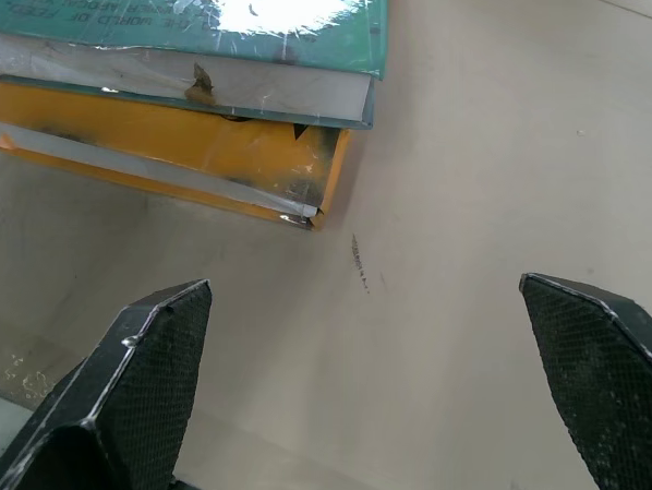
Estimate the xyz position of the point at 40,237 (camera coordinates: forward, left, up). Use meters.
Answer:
(0.171, 0.115, 0.003)

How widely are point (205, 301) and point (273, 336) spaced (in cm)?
7.1

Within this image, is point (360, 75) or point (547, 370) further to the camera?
point (360, 75)

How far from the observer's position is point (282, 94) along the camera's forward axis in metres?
0.169

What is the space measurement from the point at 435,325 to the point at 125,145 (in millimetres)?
148

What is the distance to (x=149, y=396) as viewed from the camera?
6.9cm

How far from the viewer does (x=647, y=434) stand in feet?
0.205

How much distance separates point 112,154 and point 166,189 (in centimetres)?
2.5

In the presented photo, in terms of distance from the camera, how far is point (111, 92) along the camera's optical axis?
0.183 meters

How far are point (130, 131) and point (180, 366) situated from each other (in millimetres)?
136

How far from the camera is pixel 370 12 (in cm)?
17.5

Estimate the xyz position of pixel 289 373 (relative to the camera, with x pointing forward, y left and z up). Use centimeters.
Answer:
(15.9, 1.3, -4.7)

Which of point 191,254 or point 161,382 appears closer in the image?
point 161,382

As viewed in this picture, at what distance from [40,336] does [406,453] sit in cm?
14.1

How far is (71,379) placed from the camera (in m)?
0.062

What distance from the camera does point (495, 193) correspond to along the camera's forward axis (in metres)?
0.200

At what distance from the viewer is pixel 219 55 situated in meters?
0.160

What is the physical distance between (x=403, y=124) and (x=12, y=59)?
0.560ft

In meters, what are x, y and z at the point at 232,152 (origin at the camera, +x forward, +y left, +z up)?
(0.185, 0.040, 0.040)

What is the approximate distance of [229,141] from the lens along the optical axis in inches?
7.36

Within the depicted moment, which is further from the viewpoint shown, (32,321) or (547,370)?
(32,321)
